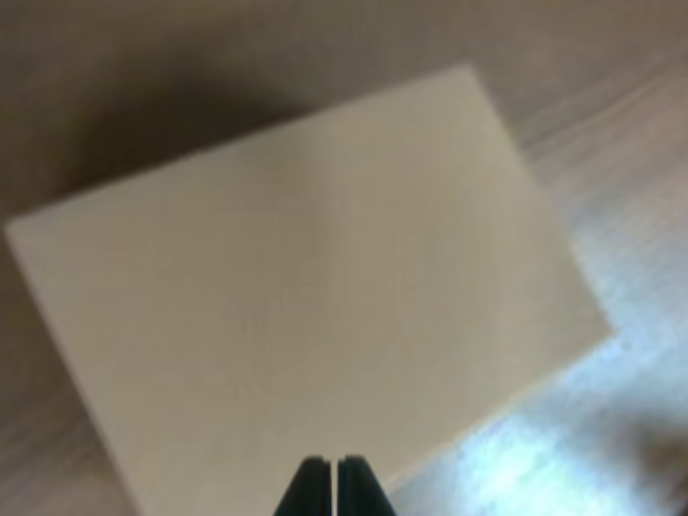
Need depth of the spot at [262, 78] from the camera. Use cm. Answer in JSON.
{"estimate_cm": 31.8}
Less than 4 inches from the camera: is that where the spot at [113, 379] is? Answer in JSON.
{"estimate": false}
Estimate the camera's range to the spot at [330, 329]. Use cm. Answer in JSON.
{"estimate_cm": 21.6}
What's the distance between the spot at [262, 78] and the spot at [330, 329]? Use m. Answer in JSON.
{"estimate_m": 0.167}
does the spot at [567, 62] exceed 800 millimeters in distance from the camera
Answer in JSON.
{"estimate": false}
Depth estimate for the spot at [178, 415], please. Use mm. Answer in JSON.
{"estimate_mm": 192}
